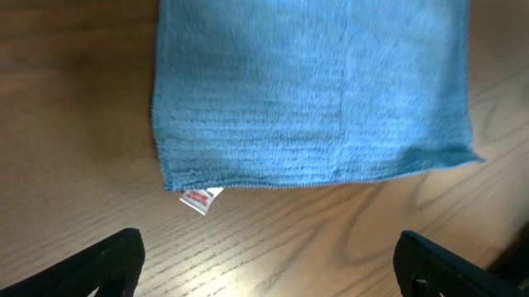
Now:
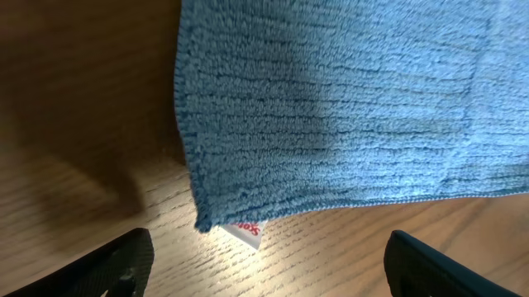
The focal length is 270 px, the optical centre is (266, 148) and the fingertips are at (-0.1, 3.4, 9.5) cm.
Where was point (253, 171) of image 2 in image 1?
[199, 161]
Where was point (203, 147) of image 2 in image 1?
[168, 146]
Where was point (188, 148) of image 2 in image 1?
[159, 146]
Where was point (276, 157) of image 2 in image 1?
[214, 154]
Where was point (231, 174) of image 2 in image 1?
[185, 162]
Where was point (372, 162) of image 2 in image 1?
[280, 158]
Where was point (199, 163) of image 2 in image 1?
[166, 154]
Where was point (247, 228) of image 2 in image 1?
[199, 201]
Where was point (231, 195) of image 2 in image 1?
[185, 173]
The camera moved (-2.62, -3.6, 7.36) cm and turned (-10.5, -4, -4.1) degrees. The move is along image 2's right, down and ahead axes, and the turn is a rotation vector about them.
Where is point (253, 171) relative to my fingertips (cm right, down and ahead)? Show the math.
Match in image 1: (199, 161)
Lens distortion: small
Corrected for the turn = (199, 161) rotated by (10.5, 4, 4.1) degrees = (219, 107)
Parallax in y = 107 - 171 = -64 px
Pixels from centre = 107 - 148 = -41 px
Depth = (focal length * move down - pixels from centre * move ahead) / parallax = (270 * (-3.6) - (-41) * 7.36) / (-64) = (-972 - (-301.76)) / (-64) = -670.24 / (-64) = 10.5 cm
Right of the camera = (x - centre x) * depth / focal length = (253 - 266) * 10.5 / 270 = -0.5 cm
Down from the camera = (y - centre y) * depth / focal length = (171 - 148) * 10.5 / 270 = 0.9 cm
Offset = (right, down, depth) - fingertips = (-0.5, 0.9, 10.5) - (-0.1, 3.4, 9.5) = (-0.4, -2.5, 1.0) cm
Would closing now pinch that exact spot? no
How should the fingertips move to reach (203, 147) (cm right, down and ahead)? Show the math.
Match in image 1: (168, 146)
Lens distortion: small
Corrected for the turn = (168, 146) rotated by (10.5, 4, 4.1) degrees = (189, 90)
Parallax in y = 90 - 147 = -57 px
Pixels from centre = 90 - 148 = -58 px
Depth = (focal length * move down - pixels from centre * move ahead) / parallax = (270 * (-3.6) - (-58) * 7.36) / (-57) = (-972 - (-426.88)) / (-57) = -545.12 / (-57) = 9.6 cm
Right of the camera = (x - centre x) * depth / focal length = (203 - 266) * 9.6 / 270 = -2.2 cm
Down from the camera = (y - centre y) * depth / focal length = (147 - 148) * 9.6 / 270 = 0.0 cm
Offset = (right, down, depth) - fingertips = (-2.2, 0.0, 9.6) - (-0.1, 3.4, 9.5) = (-2.1, -3.4, 0.1) cm
Would closing now pinch that exact spot? no
